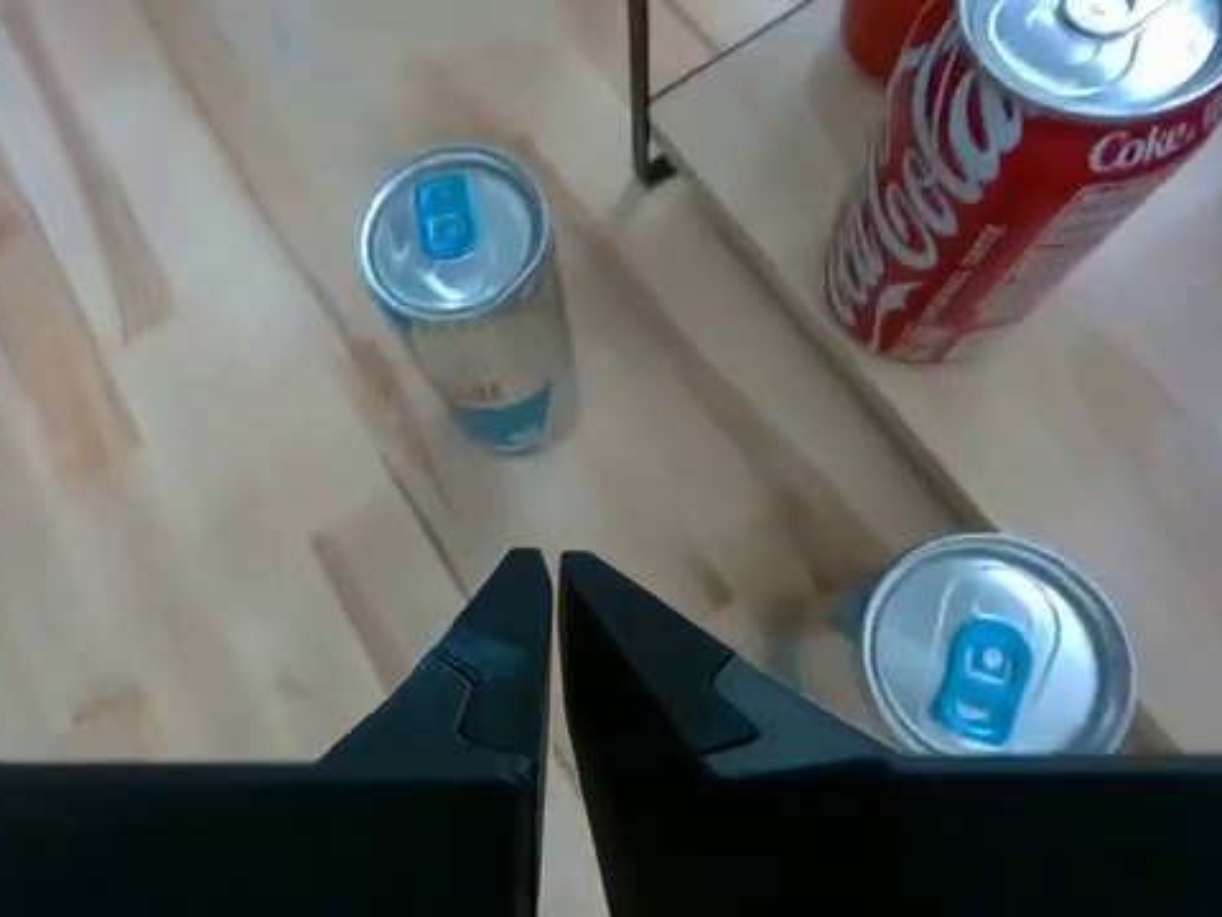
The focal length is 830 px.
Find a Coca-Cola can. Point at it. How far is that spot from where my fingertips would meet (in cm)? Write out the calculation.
Where the fingertips would meet: pixel (569, 594), depth: about 10.9 cm
Coca-Cola can: pixel (1004, 177), depth: about 17.7 cm
Forward = object depth - fingertip depth = 17.7 - 10.9 = 6.8 cm
Right of the fingertips: about 10.1 cm
Down from the fingertips: about -7.8 cm
Total distance = sqrt(forward^2 + right^2 + down^2) = sqrt(6.8^2 + 10.1^2 + (-7.8)^2) = 14.5 cm
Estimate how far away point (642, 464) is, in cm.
32.7
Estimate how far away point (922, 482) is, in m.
0.307
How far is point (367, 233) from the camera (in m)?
0.221
